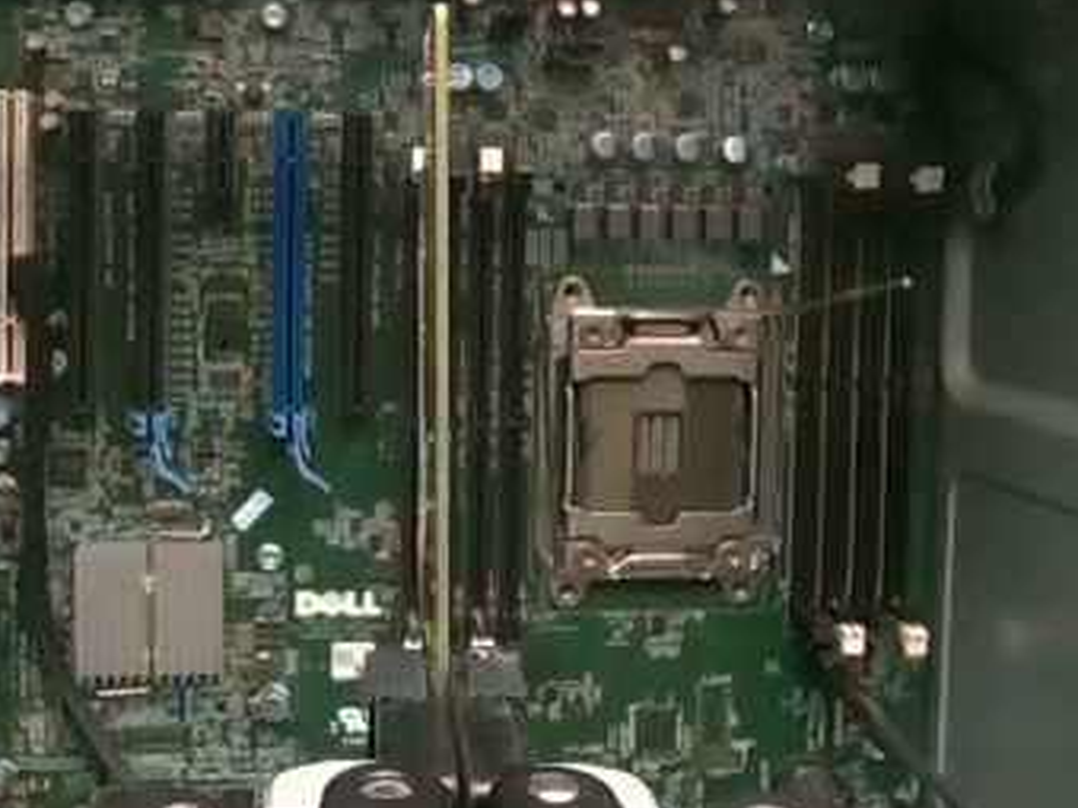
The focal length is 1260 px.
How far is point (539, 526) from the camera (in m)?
0.390
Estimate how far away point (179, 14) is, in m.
0.378
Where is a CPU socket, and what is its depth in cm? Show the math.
Position in the image: (663, 440)
Edge pixels: (661, 310), (661, 580)
Apparent span = 580 - 310 = 270 px
True span ≈ 8.4 cm
Depth = focal length × true span / apparent span = 1260 × 8.4 / 270 = 39.2 cm
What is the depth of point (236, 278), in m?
0.382
